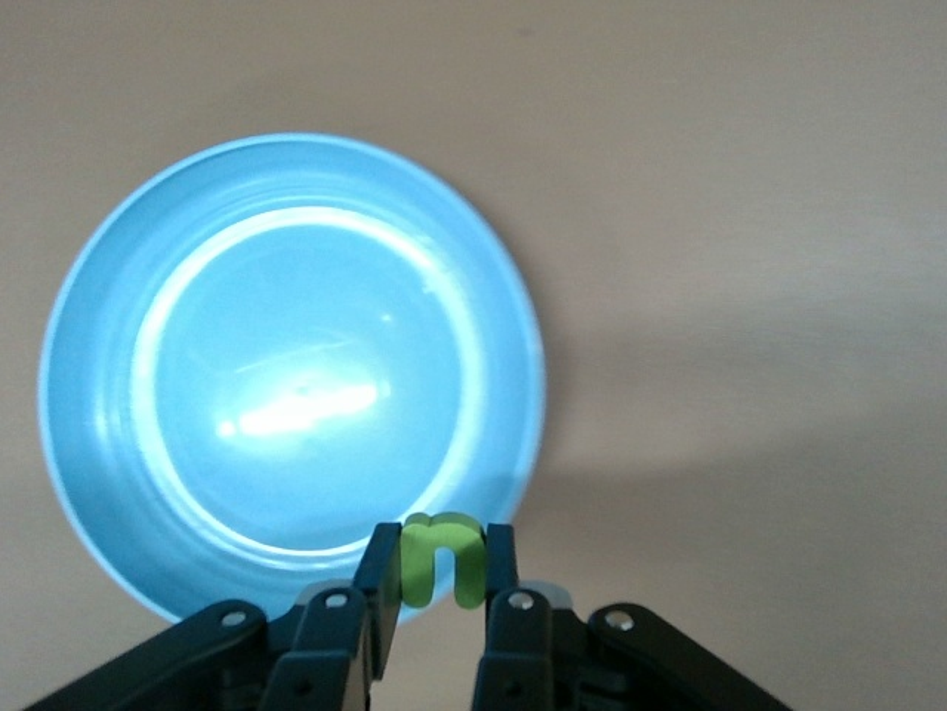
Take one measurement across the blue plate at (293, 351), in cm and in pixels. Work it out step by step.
True size ≈ 19.8 cm
Edges: (48, 463), (514, 269)
Size in the image = sqrt((514 - 48)^2 + (463 - 269)^2) = 505 px
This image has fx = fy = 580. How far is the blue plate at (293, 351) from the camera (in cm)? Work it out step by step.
Distance = focal length * true size / size in the image = 580 * 19.8 / 505 = 22.7 cm
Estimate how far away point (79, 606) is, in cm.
24.8
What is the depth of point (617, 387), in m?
0.239
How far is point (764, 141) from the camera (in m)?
0.240
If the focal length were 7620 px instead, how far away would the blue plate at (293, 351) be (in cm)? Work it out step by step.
Distance = focal length * true size / size in the image = 7620 * 19.8 / 505 = 298.8 cm
